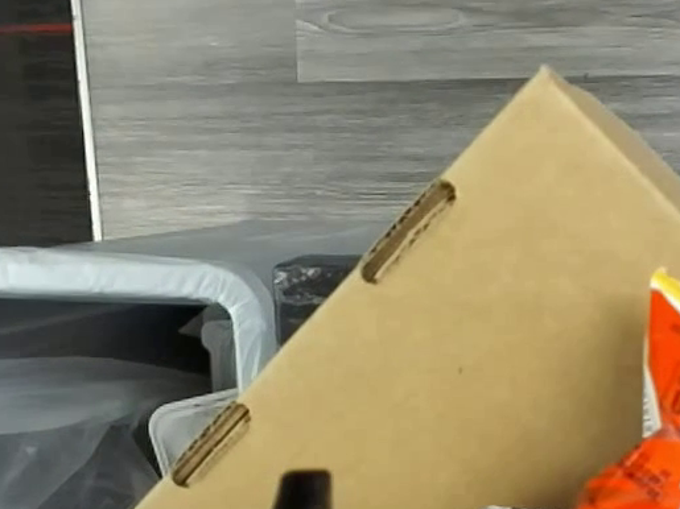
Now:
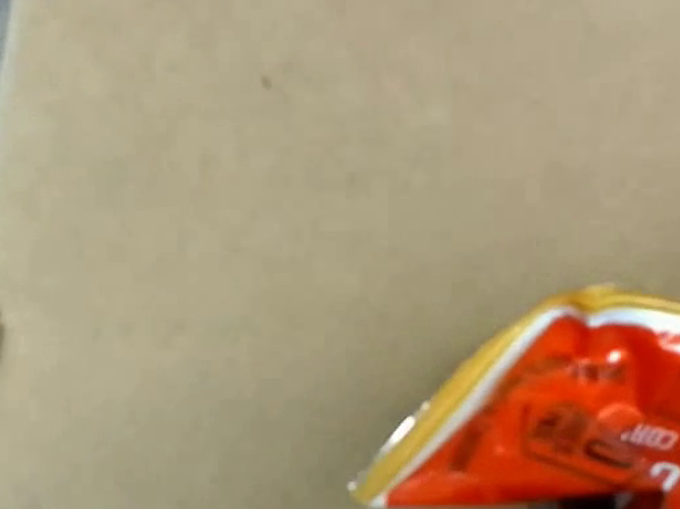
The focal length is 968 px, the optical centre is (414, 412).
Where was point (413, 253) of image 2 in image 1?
[497, 484]
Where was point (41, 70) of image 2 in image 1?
[345, 314]
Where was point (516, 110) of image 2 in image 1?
[583, 436]
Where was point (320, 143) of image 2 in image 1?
[473, 409]
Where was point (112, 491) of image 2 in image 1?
out of view
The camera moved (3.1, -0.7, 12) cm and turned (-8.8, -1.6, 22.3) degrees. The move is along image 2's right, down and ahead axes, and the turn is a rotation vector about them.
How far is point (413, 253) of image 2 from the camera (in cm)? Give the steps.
Match in image 1: (497, 484)
Lens distortion: small
Without the rotation = (497, 484) rotated by (8.8, 1.6, -22.3) degrees = (517, 296)
Shift in x = 517 - 413 = 104 px
Pixels from centre = 517 - 414 = 103 px
Depth = (focal length * move right - pixels from centre * move ahead) / shift = (968 * 3.1 - 103 * 12) / 104 = (3000.8 - 1236) / 104 = 1764.8 / 104 = 17.0 cm
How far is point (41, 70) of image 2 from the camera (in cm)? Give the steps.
Match in image 1: (345, 314)
Lens distortion: small
Without the rotation = (345, 314) rotated by (8.8, 1.6, -22.3) degrees = (308, 194)
Shift in x = 308 - 41 = 267 px
Pixels from centre = 308 - 414 = -106 px
Depth = (focal length * move right - pixels from centre * move ahead) / shift = (968 * 3.1 - (-106) * 12) / 267 = (3000.8 - (-1272)) / 267 = 4272.8 / 267 = 16.0 cm
